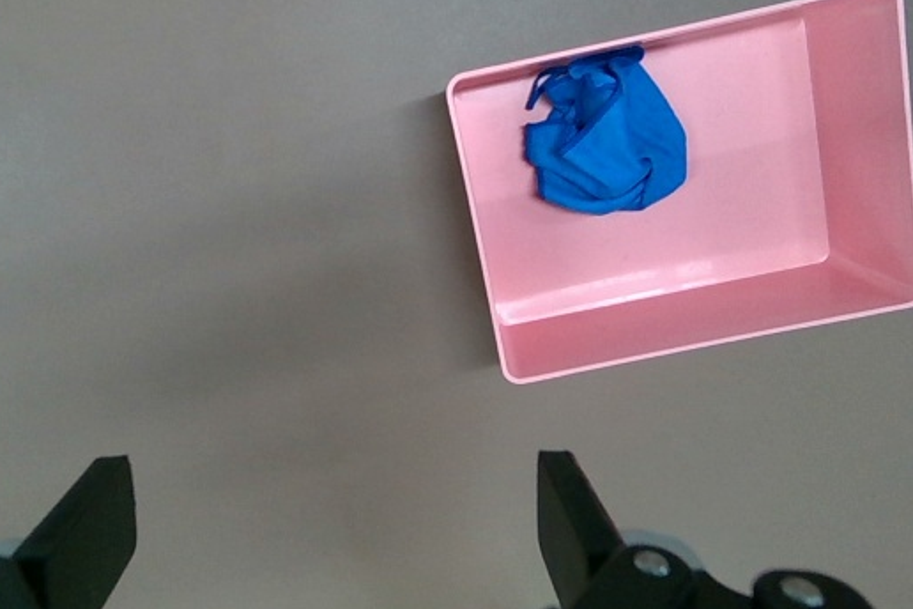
Operator: Quick sanity check: is the cloth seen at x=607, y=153 closer than 90 centimeters to the end effector tips? Yes or no?
Robot: yes
